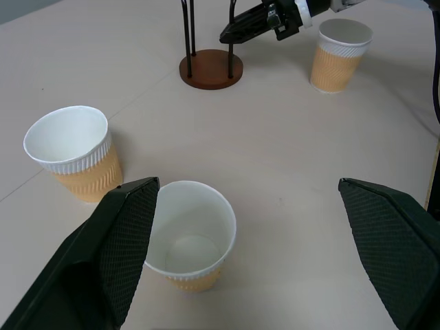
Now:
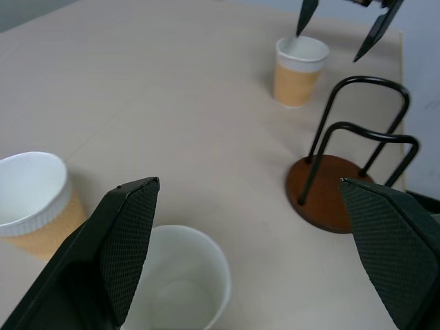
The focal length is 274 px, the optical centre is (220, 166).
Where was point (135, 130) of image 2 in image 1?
[173, 98]
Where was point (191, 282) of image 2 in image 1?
[204, 239]
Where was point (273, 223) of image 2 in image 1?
[289, 199]
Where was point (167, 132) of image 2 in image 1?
[201, 103]
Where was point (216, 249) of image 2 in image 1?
[227, 207]
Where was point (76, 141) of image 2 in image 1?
[119, 103]
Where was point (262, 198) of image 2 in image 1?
[283, 175]
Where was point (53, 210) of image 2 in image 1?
[94, 157]
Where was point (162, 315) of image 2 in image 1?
[175, 262]
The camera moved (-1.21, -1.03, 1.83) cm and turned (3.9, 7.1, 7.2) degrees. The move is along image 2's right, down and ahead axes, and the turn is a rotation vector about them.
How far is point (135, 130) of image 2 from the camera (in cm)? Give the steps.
In image 1: (173, 98)
Lens distortion: small
With the camera's turn undone = (173, 98) rotated by (-3.9, -7.1, -7.2) degrees = (131, 124)
Disparity in y = 124 - 130 = -6 px, too small to triangulate
Depth ≈ 38.3 cm
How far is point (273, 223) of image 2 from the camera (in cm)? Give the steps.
In image 1: (289, 199)
Lens distortion: small
With the camera's turn undone = (289, 199) rotated by (-3.9, -7.1, -7.2) degrees = (259, 210)
Disparity in x = 259 - 273 = -14 px
Pixels from centre = 259 - 220 = 39 px
Depth = (focal length × move right - pixels from centre × move ahead) / disparity = (274 × (-1.21) - 39 × 1.83) / (-14) = (-331.54 - 71.37) / (-14) = -402.91 / (-14) = 28.8 cm
